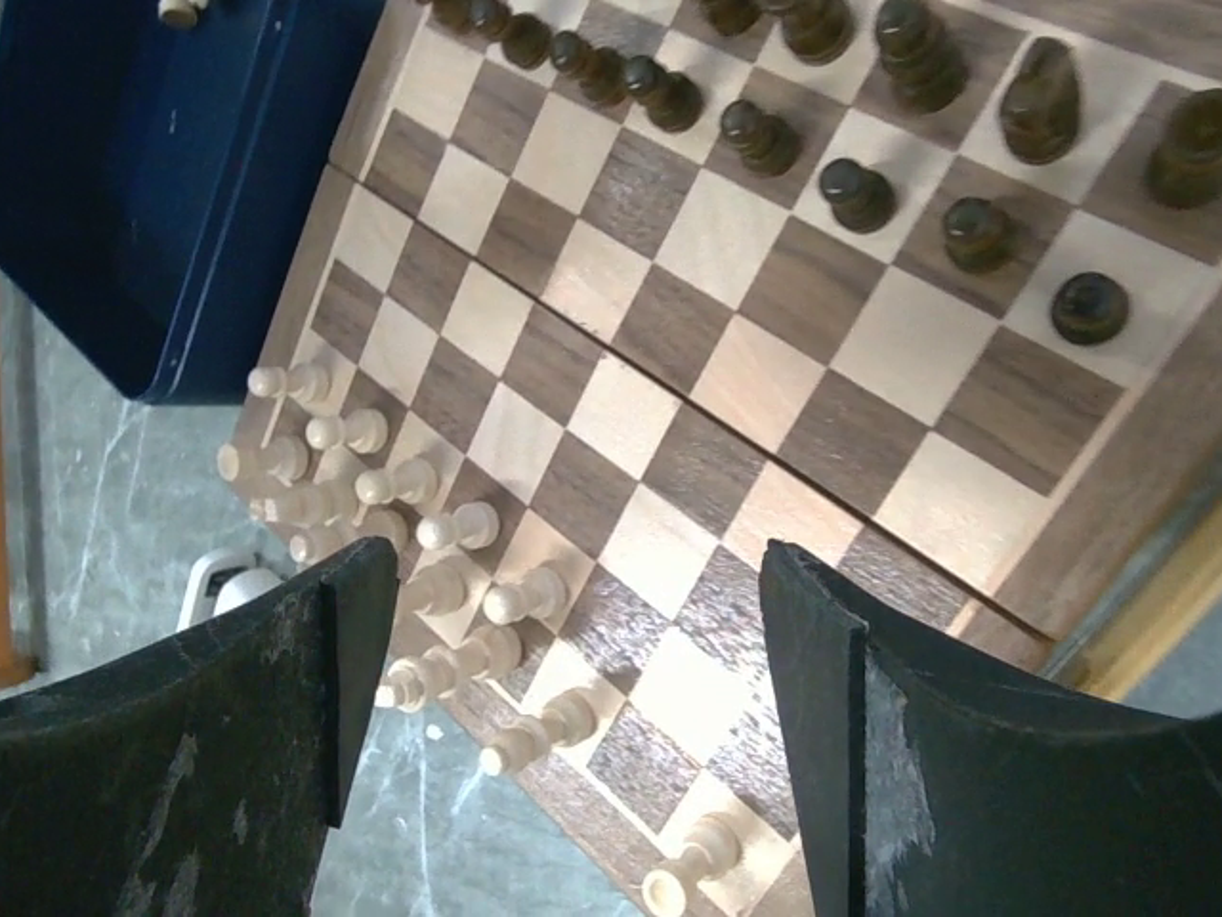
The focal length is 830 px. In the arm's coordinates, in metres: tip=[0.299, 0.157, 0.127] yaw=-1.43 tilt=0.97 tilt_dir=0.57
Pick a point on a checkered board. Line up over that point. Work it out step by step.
Checkered board: pixel (883, 363)
Spot straight below the gripper: (765, 516)
Gap right in the image: about 0.032 m
Gap up in the image: about 0.040 m
Image right, in the arm's axes = (cos(yaw), sin(yaw)) = (cos(-1.43), sin(-1.43)) = (0.140, -0.990)
Image up, in the arm's axes = (-sin(yaw), cos(yaw)) = (0.990, 0.140)
Move = gap right * image right + gap up * image up = 0.032 * (0.140, -0.990) + 0.040 * (0.990, 0.140) = (0.044, -0.026) m
Goal = tip + move = (0.299, 0.157) + (0.044, -0.026) = (0.343, 0.131) m
Length of the move = sqrt(0.044^2 + (-0.026)^2) = 0.051 m
Already lined up (within 0.02 m)? 0.051 >= 0.02, so no
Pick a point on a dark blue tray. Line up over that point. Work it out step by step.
Dark blue tray: pixel (157, 128)
Spot straight below the gripper: (765, 516)
Gap right in the image: about -0.323 m
Gap up in the image: about 0.173 m
Image right, in the arm's axes = (cos(yaw), sin(yaw)) = (cos(-1.43), sin(-1.43)) = (0.140, -0.990)
Image up, in the arm's axes = (-sin(yaw), cos(yaw)) = (0.990, 0.140)
Move = gap right * image right + gap up * image up = -0.323 * (0.140, -0.990) + 0.173 * (0.990, 0.140) = (0.126, 0.344) m
Goal = tip + move = (0.299, 0.157) + (0.126, 0.344) = (0.425, 0.501) m
Length of the move = sqrt(0.126^2 + 0.344^2) = 0.366 m
Already lined up (within 0.02 m)? 0.366 >= 0.02, so no
